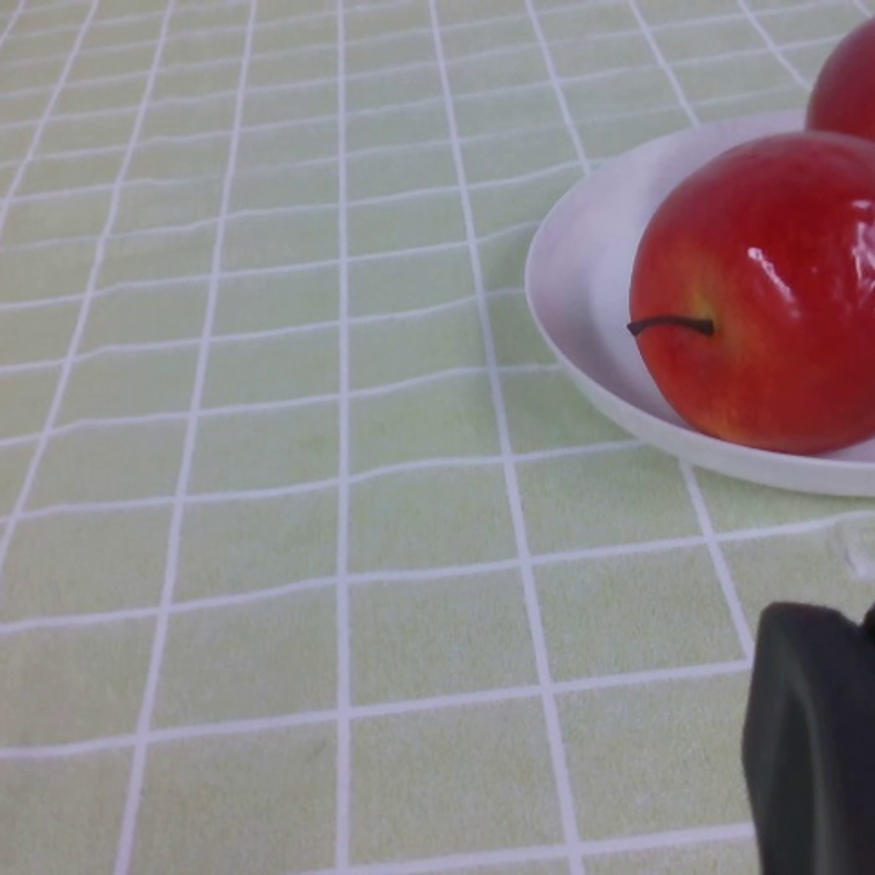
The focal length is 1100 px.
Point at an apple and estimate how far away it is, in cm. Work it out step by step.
Location: (810, 268)
Edges: (779, 452), (832, 133)
Size in pixels = √((832 − 779)² + (452 − 133)²) = 323 px
Physical size ≈ 7.8 cm
Distance = focal length × physical size ÷ size in pixels = 1100 × 7.8 ÷ 323 = 26.6 cm
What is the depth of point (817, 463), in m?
0.270
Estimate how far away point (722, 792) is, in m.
0.233
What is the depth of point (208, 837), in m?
0.242
